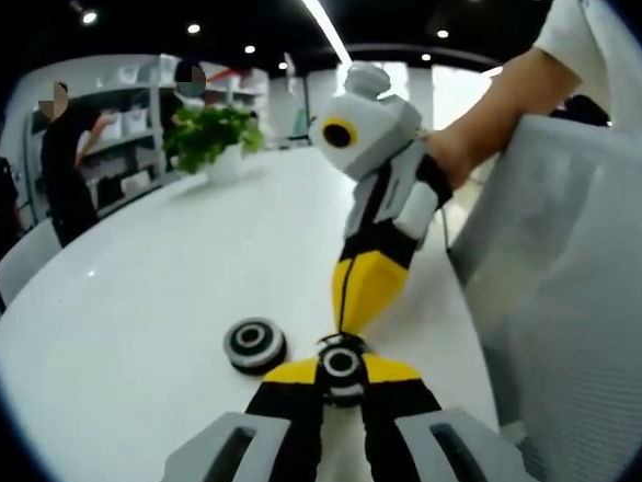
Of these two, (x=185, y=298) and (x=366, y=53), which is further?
(x=366, y=53)

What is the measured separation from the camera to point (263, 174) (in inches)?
30.96

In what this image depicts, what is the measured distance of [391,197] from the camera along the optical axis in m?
0.140

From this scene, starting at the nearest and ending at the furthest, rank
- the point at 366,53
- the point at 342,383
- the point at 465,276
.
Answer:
1. the point at 342,383
2. the point at 465,276
3. the point at 366,53

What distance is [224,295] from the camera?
213 mm

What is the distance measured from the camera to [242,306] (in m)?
0.198

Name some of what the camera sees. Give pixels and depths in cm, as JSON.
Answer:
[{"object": "potted plant", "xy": [209, 134], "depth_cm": 61.6}, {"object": "wheel", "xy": [340, 367], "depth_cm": 12.0}]

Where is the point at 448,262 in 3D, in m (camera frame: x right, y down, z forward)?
(0.139, 0.023, 0.227)

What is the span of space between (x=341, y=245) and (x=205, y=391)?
0.215 m

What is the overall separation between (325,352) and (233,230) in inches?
11.25

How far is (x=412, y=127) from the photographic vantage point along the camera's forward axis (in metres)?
0.146

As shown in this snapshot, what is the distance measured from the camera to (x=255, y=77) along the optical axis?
11.523ft

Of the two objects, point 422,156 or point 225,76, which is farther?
point 225,76

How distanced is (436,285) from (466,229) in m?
0.090

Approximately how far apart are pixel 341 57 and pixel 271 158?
4064mm

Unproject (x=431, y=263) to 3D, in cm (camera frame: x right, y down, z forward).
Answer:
(11.8, 2.3, 22.9)

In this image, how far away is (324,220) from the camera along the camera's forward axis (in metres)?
0.354

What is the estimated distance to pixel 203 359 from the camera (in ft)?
0.473
